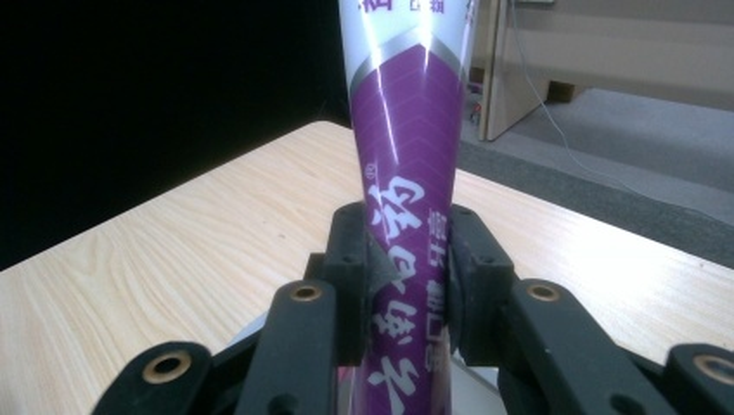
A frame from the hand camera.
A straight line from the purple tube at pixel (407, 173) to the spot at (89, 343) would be thirty-four centimetres long.
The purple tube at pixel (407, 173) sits eight centimetres from the camera.
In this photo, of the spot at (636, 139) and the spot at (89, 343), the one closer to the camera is the spot at (89, 343).
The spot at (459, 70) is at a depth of eight centimetres.
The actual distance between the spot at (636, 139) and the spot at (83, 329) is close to two hundred centimetres.
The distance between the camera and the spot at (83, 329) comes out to thirty-one centimetres.
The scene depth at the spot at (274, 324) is six centimetres.
